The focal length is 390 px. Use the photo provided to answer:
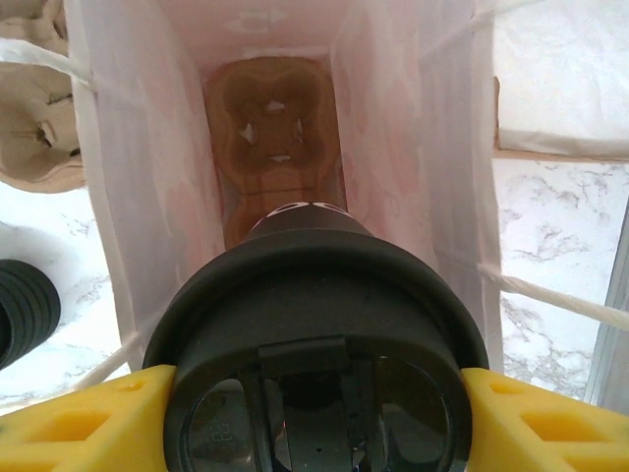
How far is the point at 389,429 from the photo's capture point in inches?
3.15

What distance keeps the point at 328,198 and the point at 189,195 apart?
0.15 metres

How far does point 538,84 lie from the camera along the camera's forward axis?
1.159 feet

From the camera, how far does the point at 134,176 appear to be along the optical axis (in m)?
0.13

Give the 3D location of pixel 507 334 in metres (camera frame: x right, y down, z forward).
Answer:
(0.205, 0.101, 0.408)

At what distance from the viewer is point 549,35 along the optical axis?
0.35 m

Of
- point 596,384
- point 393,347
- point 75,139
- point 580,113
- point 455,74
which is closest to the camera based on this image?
point 393,347

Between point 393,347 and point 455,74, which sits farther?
point 455,74

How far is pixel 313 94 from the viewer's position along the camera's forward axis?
1.063ft

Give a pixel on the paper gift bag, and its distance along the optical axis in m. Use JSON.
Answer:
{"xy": [383, 128], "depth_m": 0.217}

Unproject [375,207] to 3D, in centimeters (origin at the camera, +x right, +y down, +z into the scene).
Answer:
(4.1, -2.1, 25.9)

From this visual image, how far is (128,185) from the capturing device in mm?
125

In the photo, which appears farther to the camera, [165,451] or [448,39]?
[448,39]

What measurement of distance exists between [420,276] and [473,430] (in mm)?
34

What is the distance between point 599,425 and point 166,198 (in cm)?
16.0

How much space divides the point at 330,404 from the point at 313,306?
20 millimetres

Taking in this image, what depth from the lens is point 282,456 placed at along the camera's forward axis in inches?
3.16

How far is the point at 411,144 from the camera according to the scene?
0.18 metres

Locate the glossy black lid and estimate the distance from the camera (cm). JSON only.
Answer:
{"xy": [314, 295], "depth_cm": 8.2}
